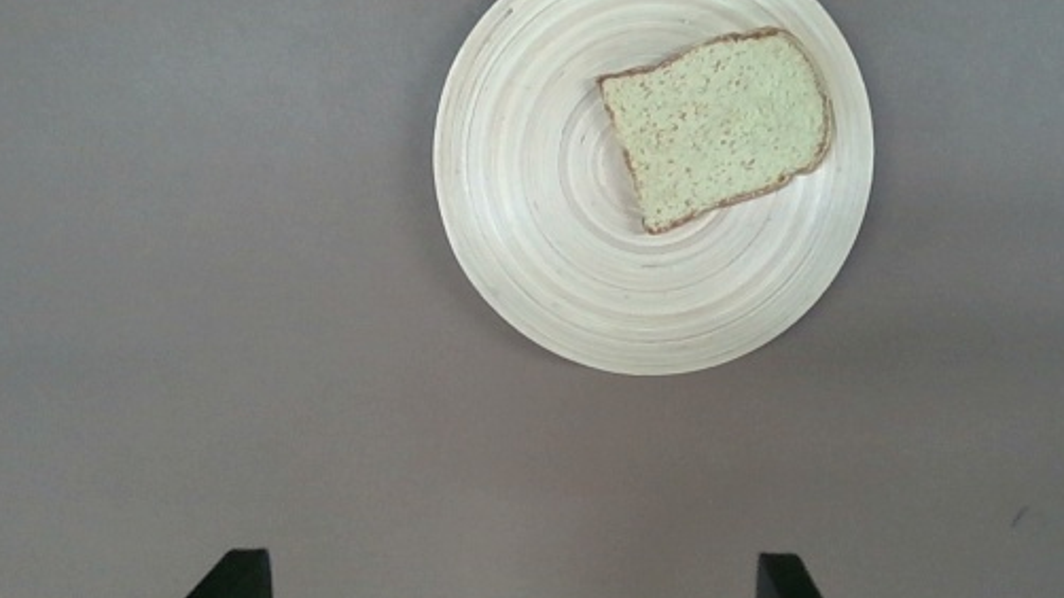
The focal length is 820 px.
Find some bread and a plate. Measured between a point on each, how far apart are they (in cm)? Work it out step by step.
Bread: pixel (721, 121), depth ≈ 56.3 cm
Plate: pixel (547, 238), depth ≈ 60.4 cm
Offset in the image plane ≈ 14.3 cm
Depth offset = 60.4 - 56.3 = 4.1 cm
Total distance = √(offset in the image plane² + depth offset²) = √(14.3² + 4.1²) = 14.9 cm
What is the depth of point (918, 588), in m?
0.661
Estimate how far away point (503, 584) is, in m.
0.671
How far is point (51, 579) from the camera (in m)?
0.683
